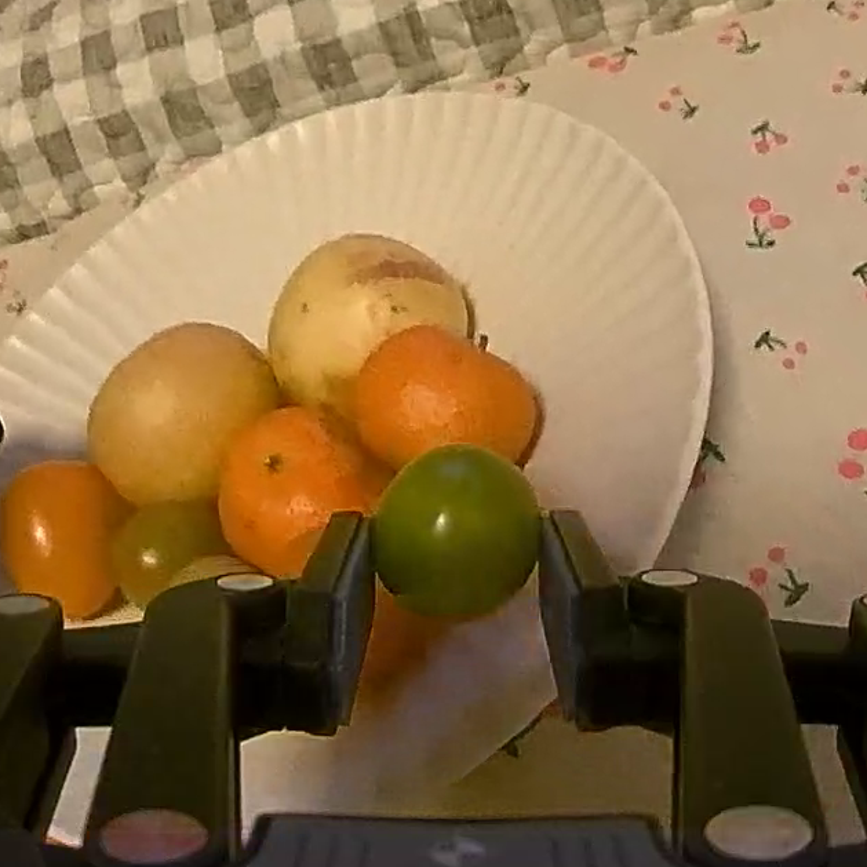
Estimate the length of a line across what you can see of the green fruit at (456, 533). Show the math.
Physical span ≈ 2.4 cm
Endpoints: (456, 445), (456, 622)
Apparent span = 622 - 445 = 177 px
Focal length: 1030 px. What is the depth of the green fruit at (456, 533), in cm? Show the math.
Distance from the camera = focal length × physical span / apparent span = 1030 × 2.4 / 177 = 14.0 cm
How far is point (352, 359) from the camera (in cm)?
22.8
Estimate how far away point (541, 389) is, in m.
0.225
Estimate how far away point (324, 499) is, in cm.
20.6
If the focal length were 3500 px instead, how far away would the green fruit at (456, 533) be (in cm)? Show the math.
Distance from the camera = focal length × physical span / apparent span = 3500 × 2.4 / 177 = 47.5 cm
